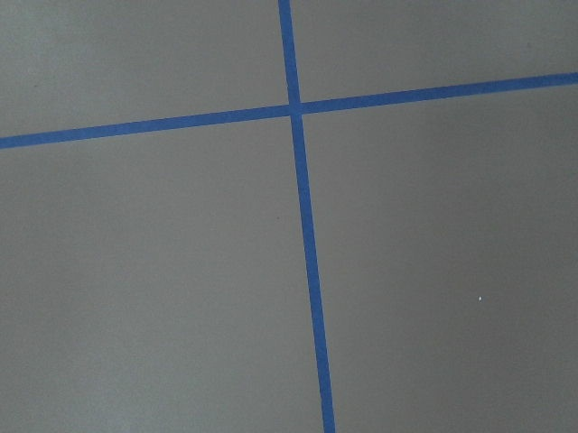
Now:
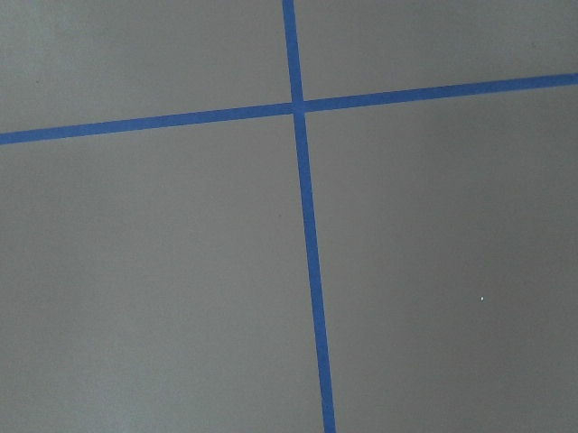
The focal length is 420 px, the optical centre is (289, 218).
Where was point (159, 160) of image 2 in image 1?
[157, 163]
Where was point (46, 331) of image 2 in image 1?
[46, 334]
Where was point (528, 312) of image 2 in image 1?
[527, 312]
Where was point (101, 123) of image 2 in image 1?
[99, 126]
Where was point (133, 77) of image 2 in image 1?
[131, 80]
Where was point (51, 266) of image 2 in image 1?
[50, 269]
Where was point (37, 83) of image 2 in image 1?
[36, 87]
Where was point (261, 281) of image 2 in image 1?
[260, 283]
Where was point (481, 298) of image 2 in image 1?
[479, 298]
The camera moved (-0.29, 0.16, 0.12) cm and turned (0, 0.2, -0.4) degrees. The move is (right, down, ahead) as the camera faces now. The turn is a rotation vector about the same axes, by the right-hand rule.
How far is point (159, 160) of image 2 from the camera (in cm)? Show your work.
In image 1: (157, 163)
Lens distortion: small
Corrected for the turn = (157, 163) rotated by (0, -0.2, 0.4) degrees = (156, 162)
Parallax in x = 156 - 159 = -3 px, too small to triangulate
Depth by eye ≈ 36.7 cm
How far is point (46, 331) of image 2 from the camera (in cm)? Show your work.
In image 1: (46, 334)
Lens distortion: small
Corrected for the turn = (46, 334) rotated by (0, -0.2, 0.4) degrees = (43, 333)
Parallax in x = 43 - 46 = -3 px, too small to triangulate
Depth by eye ≈ 37.3 cm
